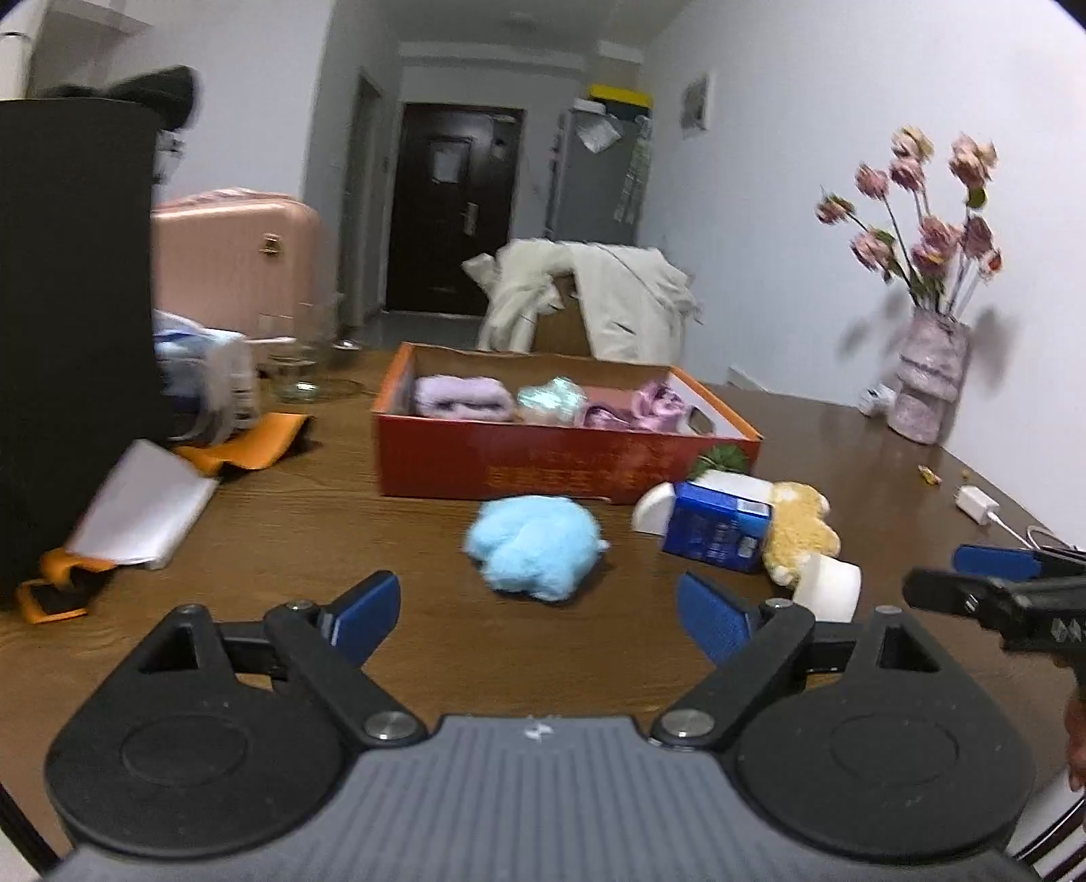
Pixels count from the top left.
As seen in the photo, which lies farther from the camera: the light blue plush or the orange box? The orange box
How wide should I open the fingers to get around the light blue plush (cm)? 9.0 cm
